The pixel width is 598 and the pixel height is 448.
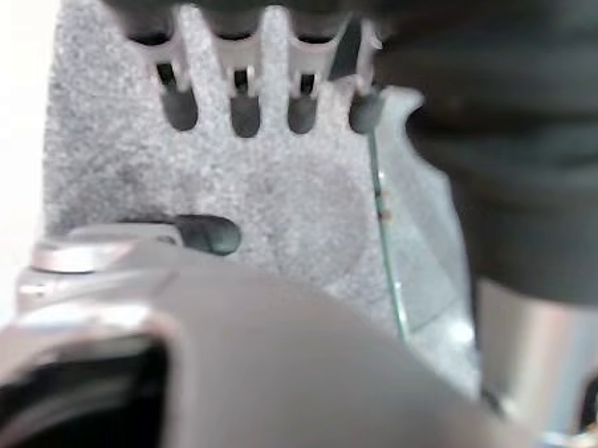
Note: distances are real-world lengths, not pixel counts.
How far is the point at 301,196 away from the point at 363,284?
0.634ft

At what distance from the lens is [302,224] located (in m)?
0.701

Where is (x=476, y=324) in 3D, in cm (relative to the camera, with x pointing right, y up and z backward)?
(3.0, -1.7, -7.1)

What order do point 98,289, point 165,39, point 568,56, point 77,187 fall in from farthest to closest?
point 77,187 > point 98,289 > point 165,39 > point 568,56

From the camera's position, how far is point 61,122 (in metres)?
0.591

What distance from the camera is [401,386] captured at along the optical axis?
10.6cm

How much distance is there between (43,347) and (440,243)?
716mm

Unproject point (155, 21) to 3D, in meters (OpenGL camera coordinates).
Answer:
(-0.033, 0.047, -0.093)

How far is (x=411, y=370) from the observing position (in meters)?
0.116

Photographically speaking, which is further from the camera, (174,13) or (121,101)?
(121,101)

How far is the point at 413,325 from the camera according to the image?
2.525ft

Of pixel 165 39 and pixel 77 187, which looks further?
pixel 77 187

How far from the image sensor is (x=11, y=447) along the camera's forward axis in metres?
0.106

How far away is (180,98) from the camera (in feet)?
0.518

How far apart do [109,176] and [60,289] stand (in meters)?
0.436

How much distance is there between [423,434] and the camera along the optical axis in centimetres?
8.8

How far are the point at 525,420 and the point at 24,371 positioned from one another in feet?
0.502

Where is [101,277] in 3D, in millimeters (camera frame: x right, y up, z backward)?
(-113, -31, -229)

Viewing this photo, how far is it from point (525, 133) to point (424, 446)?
0.066 meters

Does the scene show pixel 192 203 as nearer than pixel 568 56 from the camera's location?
No

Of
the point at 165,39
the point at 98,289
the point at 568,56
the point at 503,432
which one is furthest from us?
the point at 98,289

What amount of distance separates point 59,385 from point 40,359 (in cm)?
3.2

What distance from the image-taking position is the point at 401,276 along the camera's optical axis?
0.760 m
